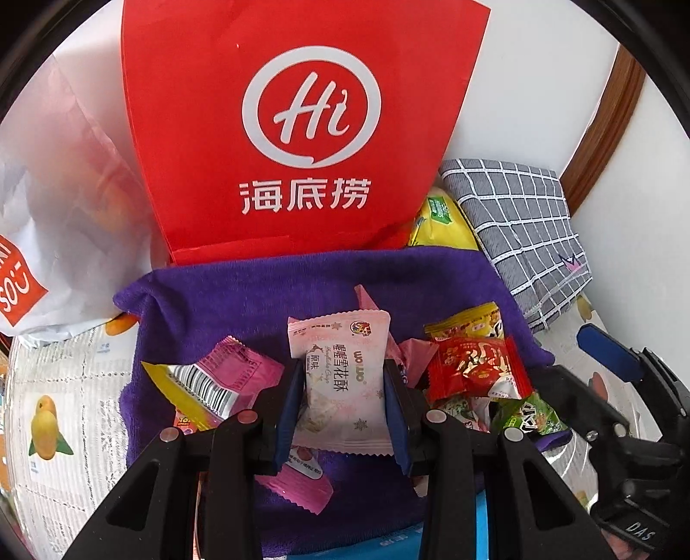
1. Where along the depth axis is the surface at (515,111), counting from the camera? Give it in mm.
243 millimeters.
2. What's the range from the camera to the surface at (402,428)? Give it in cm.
7.6 centimeters.
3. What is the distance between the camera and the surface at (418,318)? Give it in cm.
23.1 centimeters.
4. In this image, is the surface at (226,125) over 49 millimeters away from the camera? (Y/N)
Y.
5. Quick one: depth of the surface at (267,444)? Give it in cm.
6.9 centimeters.
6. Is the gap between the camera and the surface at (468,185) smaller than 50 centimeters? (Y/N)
Y.
